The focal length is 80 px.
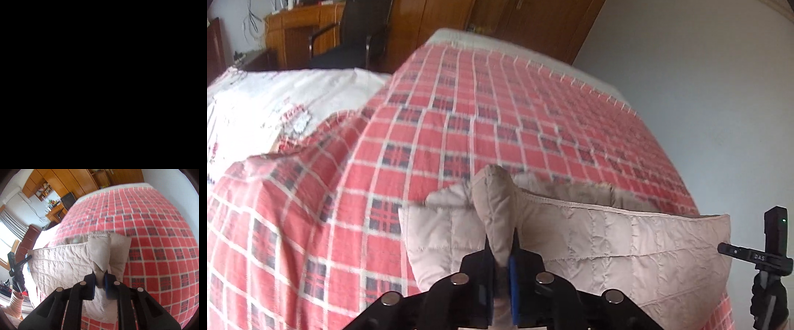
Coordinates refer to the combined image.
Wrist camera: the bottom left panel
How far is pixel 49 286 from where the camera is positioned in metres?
0.218

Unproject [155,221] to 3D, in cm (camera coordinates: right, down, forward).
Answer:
(26.0, -13.6, 26.6)

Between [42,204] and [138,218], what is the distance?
347.2cm

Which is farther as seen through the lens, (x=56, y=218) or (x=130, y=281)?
(x=56, y=218)

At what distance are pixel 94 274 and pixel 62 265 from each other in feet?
0.543

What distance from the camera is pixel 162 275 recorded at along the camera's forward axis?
0.169 meters

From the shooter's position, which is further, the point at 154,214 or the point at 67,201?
the point at 67,201

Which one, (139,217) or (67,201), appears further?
(67,201)

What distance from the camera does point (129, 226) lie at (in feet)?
1.014

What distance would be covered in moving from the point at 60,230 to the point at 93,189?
5.450ft

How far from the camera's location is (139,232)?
0.275 metres

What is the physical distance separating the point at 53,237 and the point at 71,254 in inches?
19.11

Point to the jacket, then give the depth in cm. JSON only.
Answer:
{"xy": [59, 265], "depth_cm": 22.7}

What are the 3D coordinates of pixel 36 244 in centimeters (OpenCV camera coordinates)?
(-189.6, -17.4, 170.2)

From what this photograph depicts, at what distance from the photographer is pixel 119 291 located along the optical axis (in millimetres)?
65

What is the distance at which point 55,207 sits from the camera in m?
1.978

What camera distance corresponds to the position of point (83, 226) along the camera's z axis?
44.5 centimetres

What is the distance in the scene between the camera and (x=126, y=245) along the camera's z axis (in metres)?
0.245
